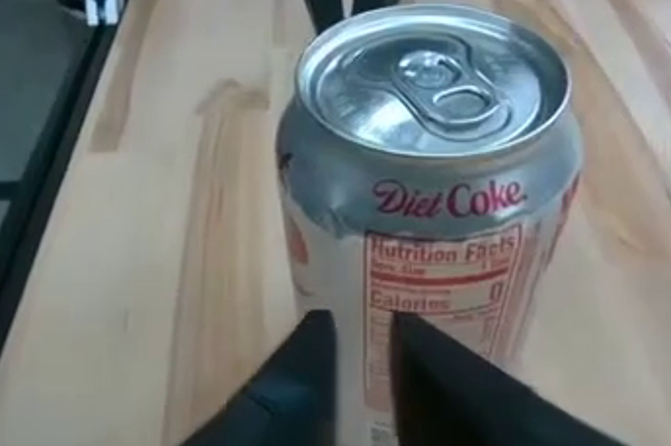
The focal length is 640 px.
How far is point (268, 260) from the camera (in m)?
0.26
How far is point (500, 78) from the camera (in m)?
0.13
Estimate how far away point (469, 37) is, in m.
0.14
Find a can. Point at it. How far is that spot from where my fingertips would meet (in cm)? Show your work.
Where the fingertips would meet: pixel (375, 343), depth ~ 10.9 cm
Can: pixel (430, 154), depth ~ 11.2 cm
Forward = object depth - fingertip depth = 11.2 - 10.9 = 0.3 cm
Right of the fingertips ~ 1.0 cm
Down from the fingertips ~ -3.3 cm
Total distance = sqrt(forward**2 + right**2 + down**2) = sqrt(0.3**2 + 1.0**2 + (-3.3)**2) = 3.5 cm
